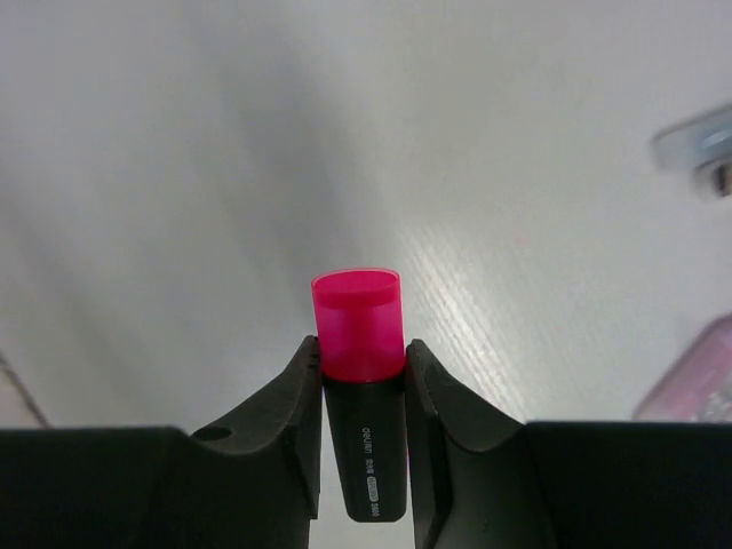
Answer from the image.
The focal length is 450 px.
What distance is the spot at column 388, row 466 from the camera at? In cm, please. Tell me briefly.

It's about 13.2 centimetres away.

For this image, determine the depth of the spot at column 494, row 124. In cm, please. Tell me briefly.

25.4 centimetres from the camera.

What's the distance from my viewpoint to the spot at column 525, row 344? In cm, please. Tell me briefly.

Depth: 27.6 centimetres.

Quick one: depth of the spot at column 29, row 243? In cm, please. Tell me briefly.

26.9 centimetres, roughly.

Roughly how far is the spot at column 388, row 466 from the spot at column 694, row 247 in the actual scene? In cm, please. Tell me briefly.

Around 24.2 centimetres, point to point.

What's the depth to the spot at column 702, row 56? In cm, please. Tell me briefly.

It's 24.7 centimetres away.

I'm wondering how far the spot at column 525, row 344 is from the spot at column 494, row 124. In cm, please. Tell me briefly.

My estimate is 13.3 centimetres.

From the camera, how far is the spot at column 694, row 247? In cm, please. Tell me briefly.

About 26.5 centimetres.

